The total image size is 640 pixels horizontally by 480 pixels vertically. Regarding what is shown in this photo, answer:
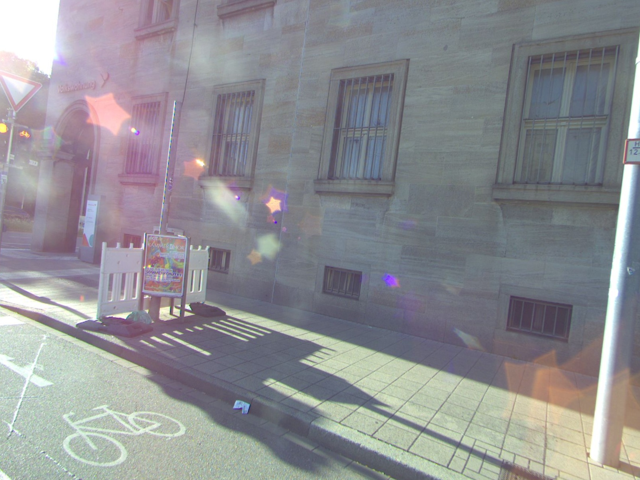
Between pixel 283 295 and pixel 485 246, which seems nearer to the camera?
pixel 485 246

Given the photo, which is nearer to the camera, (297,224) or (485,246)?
(485,246)

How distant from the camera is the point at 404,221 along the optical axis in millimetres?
7112

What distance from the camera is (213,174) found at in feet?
31.4

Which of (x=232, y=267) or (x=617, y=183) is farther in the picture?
(x=232, y=267)

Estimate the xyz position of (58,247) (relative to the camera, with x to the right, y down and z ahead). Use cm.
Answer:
(-933, 25, 1393)

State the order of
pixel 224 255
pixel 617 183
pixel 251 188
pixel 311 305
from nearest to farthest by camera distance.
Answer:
pixel 617 183
pixel 311 305
pixel 251 188
pixel 224 255

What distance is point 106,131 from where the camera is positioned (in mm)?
12118

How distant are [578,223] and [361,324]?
375 centimetres

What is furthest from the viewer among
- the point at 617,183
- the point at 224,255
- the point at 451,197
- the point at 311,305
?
the point at 224,255

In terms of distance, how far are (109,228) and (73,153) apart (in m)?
4.44

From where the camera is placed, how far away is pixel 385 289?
719 cm

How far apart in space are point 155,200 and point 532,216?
898cm

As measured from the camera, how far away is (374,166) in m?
7.72

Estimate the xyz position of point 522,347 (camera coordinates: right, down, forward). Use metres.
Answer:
(3.07, 1.57, 6.01)

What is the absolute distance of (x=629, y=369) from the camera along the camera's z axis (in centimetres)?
313

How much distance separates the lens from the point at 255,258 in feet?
28.8

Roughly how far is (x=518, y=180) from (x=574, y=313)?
209 centimetres

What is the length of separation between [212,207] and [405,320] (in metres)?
5.32

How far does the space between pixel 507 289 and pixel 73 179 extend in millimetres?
14712

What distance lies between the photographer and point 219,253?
9491 mm

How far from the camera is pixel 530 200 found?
6.05 metres

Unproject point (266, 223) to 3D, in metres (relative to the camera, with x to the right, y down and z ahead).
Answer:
(-1.19, -0.35, 8.70)
